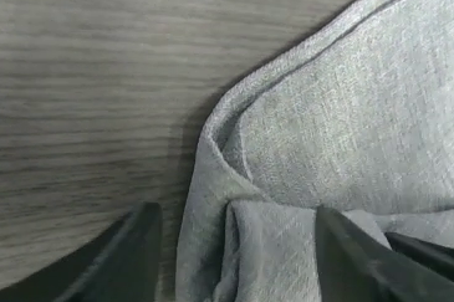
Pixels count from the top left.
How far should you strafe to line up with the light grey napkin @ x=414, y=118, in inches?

Around 3.1 inches right.

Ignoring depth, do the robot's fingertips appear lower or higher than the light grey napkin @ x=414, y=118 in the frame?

In the frame, the robot's fingertips appear lower than the light grey napkin @ x=414, y=118.

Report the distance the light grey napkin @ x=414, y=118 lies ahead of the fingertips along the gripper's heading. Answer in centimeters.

Still 6.9 centimeters.

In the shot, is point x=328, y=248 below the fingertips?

Yes.

